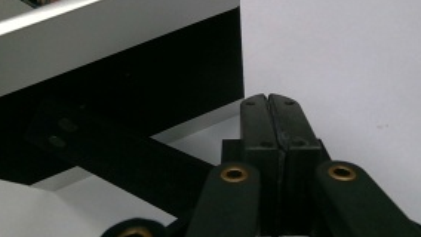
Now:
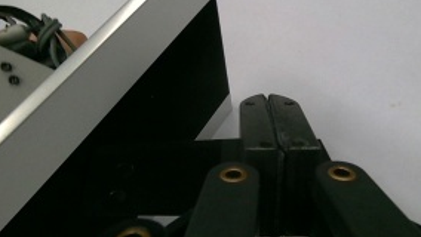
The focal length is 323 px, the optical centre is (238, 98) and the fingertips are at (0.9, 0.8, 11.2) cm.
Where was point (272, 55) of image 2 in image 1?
[262, 60]
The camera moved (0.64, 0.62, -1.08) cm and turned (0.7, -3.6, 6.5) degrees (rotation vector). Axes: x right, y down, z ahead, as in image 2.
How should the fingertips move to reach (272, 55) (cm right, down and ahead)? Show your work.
Match in image 1: (262, 60)
Lens distortion: small
Without the rotation = (262, 60) rotated by (-0.7, 3.6, -6.5) degrees = (278, 60)
Parallax in x = 278 − 272 = 6 px, too small to triangulate
Estimated depth ≈ 29.0 cm
Right of the camera = (x − centre x) × depth / focal length = (272 − 238) × 29.0 / 323 = 3.1 cm
Down from the camera = (y − centre y) × depth / focal length = (55 − 98) × 29.0 / 323 = -3.9 cm
Offset = (right, down, depth) − fingertips = (3.1, -3.9, 29.0) − (0.9, 0.8, 11.2) = (2.2, -4.7, 17.8) cm
Between the fingers? no
